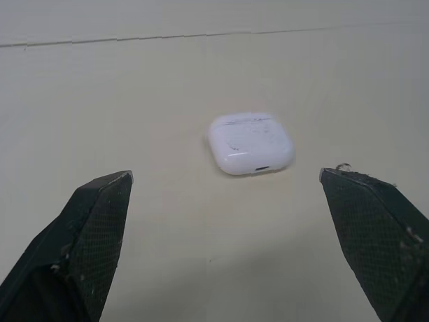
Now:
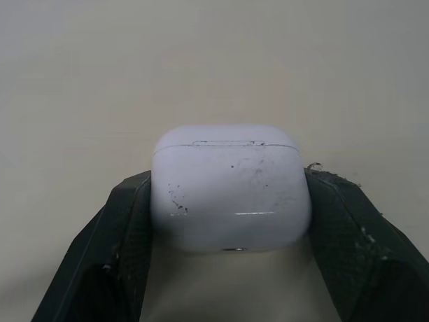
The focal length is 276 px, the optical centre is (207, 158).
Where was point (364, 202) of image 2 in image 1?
on the gripper
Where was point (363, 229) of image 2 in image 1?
on the gripper
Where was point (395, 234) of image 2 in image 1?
on the gripper
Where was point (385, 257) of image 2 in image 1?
on the gripper
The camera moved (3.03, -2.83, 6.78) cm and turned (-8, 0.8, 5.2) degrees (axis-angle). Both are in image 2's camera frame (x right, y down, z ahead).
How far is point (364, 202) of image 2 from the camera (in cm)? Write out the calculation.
Match in image 1: it moves with the camera, so can't triangulate
Estimated depth ≈ 6.8 cm
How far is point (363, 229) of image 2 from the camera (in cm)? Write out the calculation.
Match in image 1: it moves with the camera, so can't triangulate
Estimated depth ≈ 6.2 cm
